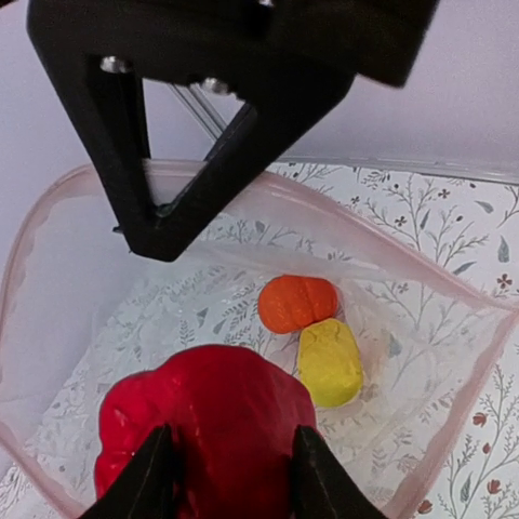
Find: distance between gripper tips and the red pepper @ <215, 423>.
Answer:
Around 16 mm to the red pepper @ <215, 423>.
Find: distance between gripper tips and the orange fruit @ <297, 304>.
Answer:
Around 245 mm to the orange fruit @ <297, 304>.
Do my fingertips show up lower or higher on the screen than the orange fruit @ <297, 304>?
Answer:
The fingertips are lower in the 2D image.
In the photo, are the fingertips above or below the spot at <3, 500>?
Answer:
The fingertips appear above the spot at <3, 500> in the photo.
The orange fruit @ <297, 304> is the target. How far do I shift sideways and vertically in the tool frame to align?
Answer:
It's 58 mm right and 96 mm down in the gripper's frame.
